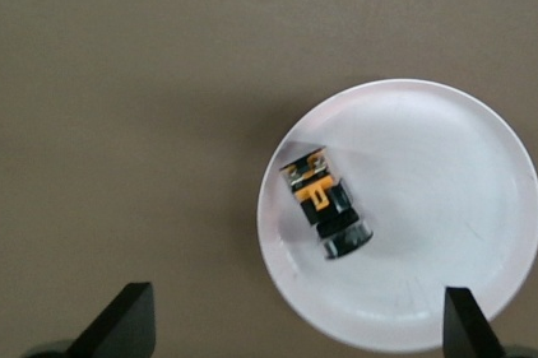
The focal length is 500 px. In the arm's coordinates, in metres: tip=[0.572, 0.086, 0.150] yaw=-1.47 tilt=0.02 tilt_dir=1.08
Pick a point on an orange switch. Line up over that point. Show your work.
Orange switch: pixel (329, 203)
Where the gripper would land: (321, 189)
Error right in the image ≈ 0.005 m
Error up in the image ≈ -0.010 m
Image right, in the arm's axes = (cos(yaw), sin(yaw)) = (cos(-1.47), sin(-1.47)) = (0.101, -0.995)
Image up, in the arm's axes = (-sin(yaw), cos(yaw)) = (0.995, 0.101)
Move = error right · image right + error up · image up = 0.005 · (0.101, -0.995) + (-0.010) · (0.995, 0.101) = (-0.009, -0.006) m
Target = tip + move = (0.572, 0.086) + (-0.009, -0.006) = (0.563, 0.080) m
Distance to move = √((-0.009)² + (-0.006)²) = 0.011 m
Already lined up (within 0.02 m)? 0.011 < 0.02, so yes
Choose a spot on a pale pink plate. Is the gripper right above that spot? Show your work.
Pale pink plate: pixel (448, 208)
Where the gripper would land: (321, 189)
Error right in the image ≈ 0.083 m
Error up in the image ≈ -0.016 m
Image right, in the arm's axes = (cos(yaw), sin(yaw)) = (cos(-1.47), sin(-1.47)) = (0.101, -0.995)
Image up, in the arm's axes = (-sin(yaw), cos(yaw)) = (0.995, 0.101)
Move = error right · image right + error up · image up = 0.083 · (0.101, -0.995) + (-0.016) · (0.995, 0.101) = (-0.008, -0.084) m
Target = tip + move = (0.572, 0.086) + (-0.008, -0.084) = (0.564, 0.002) m
Distance to move = √((-0.008)² + (-0.084)²) = 0.084 m
Lined up (within 0.02 m)? 0.084 ≥ 0.02, so no
